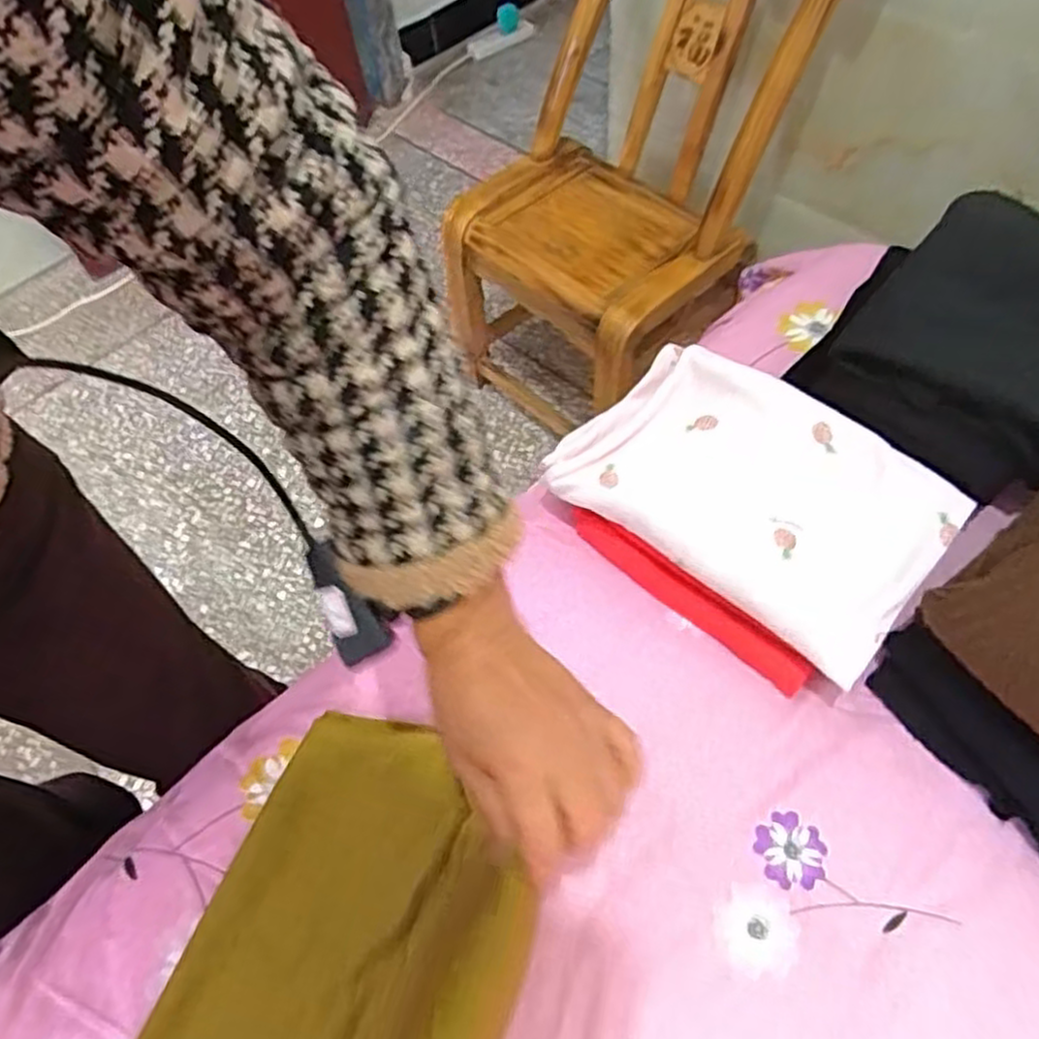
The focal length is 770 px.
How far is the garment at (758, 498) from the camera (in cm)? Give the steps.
Edge pixels: (566, 436), (880, 648)
Actual span ≈ 28.4 cm
Apparent span = √((880 − 566)² + (648 − 436)²) = 379 px
Depth = focal length × actual span / apparent span = 770 × 28.4 / 379 = 57.7 cm
